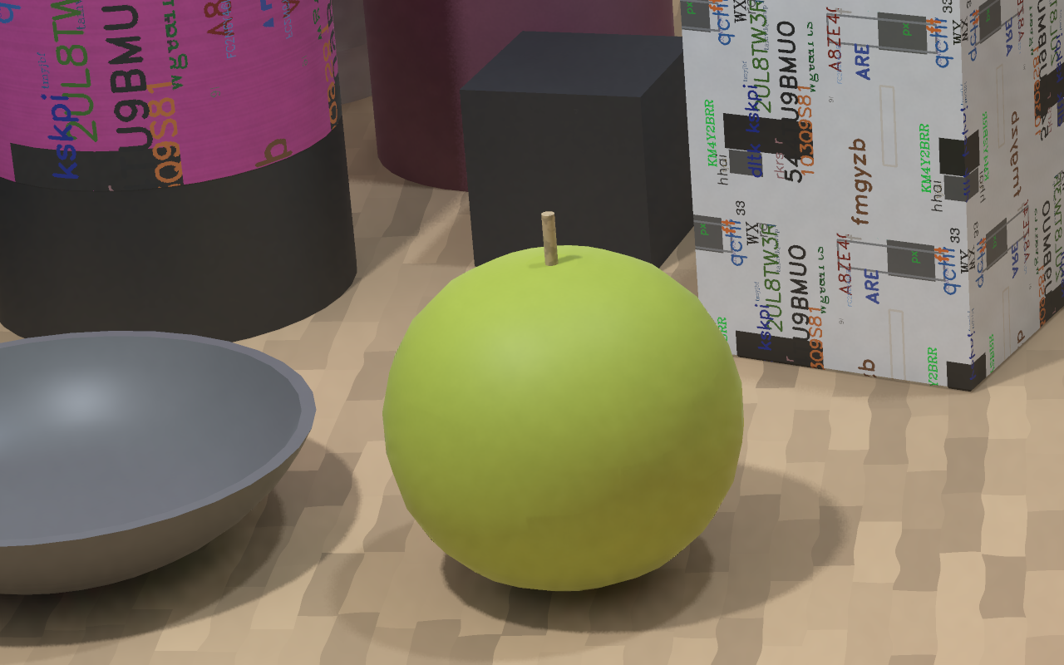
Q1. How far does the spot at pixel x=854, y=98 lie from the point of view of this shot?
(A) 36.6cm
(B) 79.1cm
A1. (B) 79.1cm

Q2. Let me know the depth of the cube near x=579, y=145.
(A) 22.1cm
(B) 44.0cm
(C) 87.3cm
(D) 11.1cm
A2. (C) 87.3cm

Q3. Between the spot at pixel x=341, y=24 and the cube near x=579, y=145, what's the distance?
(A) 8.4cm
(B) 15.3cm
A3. (B) 15.3cm

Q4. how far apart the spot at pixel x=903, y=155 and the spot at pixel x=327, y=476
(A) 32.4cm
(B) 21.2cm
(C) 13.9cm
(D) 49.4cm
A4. (C) 13.9cm

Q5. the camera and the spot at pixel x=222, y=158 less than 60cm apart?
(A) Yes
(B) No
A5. (B) No

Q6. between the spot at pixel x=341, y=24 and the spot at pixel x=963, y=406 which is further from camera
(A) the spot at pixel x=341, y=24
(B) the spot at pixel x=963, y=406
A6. (A) the spot at pixel x=341, y=24

